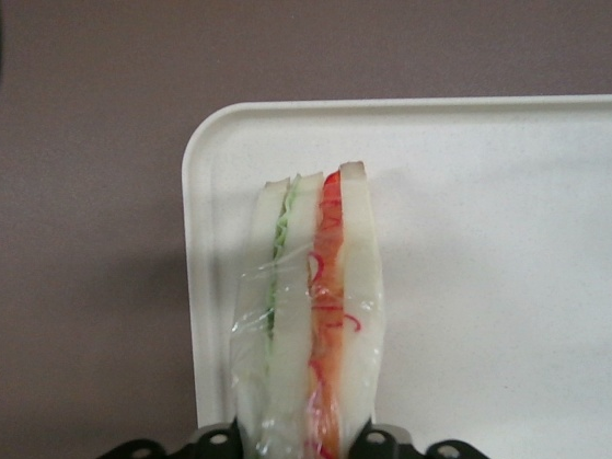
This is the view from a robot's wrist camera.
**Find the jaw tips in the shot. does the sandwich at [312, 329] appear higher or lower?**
higher

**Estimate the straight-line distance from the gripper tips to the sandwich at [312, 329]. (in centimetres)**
5.5

